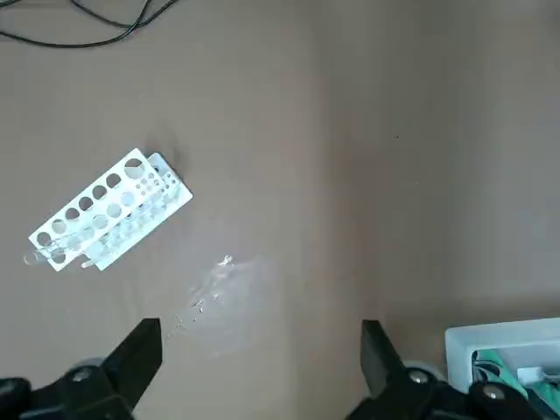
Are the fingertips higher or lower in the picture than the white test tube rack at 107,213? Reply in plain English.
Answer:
The fingertips are lower in the picture.
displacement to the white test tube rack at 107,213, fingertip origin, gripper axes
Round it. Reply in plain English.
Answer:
The move is 26 cm left, 1 cm up and 35 cm forward.
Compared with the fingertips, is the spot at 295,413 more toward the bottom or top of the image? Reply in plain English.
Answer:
The spot at 295,413 is nearer the bottom of the image than the fingertips.
